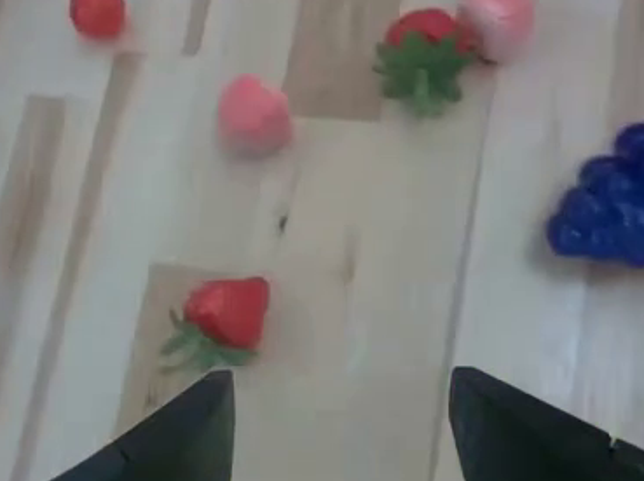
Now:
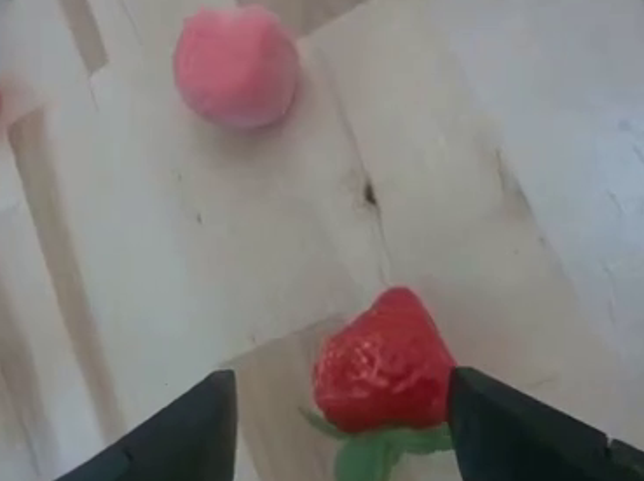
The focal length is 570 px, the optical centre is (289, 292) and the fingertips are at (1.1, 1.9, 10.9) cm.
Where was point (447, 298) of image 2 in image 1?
[284, 299]
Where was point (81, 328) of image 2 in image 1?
[88, 197]
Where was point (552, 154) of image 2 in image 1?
[379, 260]
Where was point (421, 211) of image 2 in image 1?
[301, 249]
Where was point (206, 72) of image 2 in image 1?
[235, 111]
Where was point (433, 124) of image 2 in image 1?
[335, 209]
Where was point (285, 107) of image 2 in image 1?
[269, 150]
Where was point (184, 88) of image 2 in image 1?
[219, 109]
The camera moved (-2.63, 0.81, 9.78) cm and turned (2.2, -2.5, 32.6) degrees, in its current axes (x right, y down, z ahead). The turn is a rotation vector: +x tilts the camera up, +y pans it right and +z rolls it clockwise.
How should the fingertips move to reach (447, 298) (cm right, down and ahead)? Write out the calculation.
Match in image 1: (284, 299)
Lens distortion: small
With the camera's turn undone = (284, 299) rotated by (-2.2, 2.5, -32.6) degrees = (318, 314)
Parallax in x = 318 - 447 = -129 px
Pixels from centre = 318 - 289 = 29 px
Depth = (focal length * move right - pixels from centre * move ahead) / parallax = (570 * (-2.63) - 29 * 9.78) / (-129) = (-1499.1 - 283.62) / (-129) = -1782.72 / (-129) = 13.8 cm
Right of the camera = (x - centre x) * depth / focal length = (447 - 289) * 13.8 / 570 = 3.8 cm
Down from the camera = (y - centre y) * depth / focal length = (298 - 292) * 13.8 / 570 = 0.1 cm
From the fingertips = (right, down, depth) - fingertips = (3.8, 0.1, 13.8) - (1.1, 1.9, 10.9) = (2.7, -1.8, 2.9) cm
Between the fingers? no
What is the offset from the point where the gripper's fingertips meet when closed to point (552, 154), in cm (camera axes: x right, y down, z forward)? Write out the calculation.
Match in image 1: (379, 260)
Lens distortion: small
With the camera's turn undone = (379, 260) rotated by (-2.2, 2.5, -32.6) degrees = (377, 230)
Parallax in x = 377 - 552 = -175 px
Pixels from centre = 377 - 289 = 88 px
Depth = (focal length * move right - pixels from centre * move ahead) / parallax = (570 * (-2.63) - 88 * 9.78) / (-175) = (-1499.1 - 860.64) / (-175) = -2359.74 / (-175) = 13.5 cm
Right of the camera = (x - centre x) * depth / focal length = (552 - 289) * 13.5 / 570 = 6.2 cm
Down from the camera = (y - centre y) * depth / focal length = (154 - 292) * 13.5 / 570 = -3.3 cm
From the fingertips = (right, down, depth) - fingertips = (6.2, -3.3, 13.5) - (1.1, 1.9, 10.9) = (5.1, -5.2, 2.6) cm
Between the fingers? no
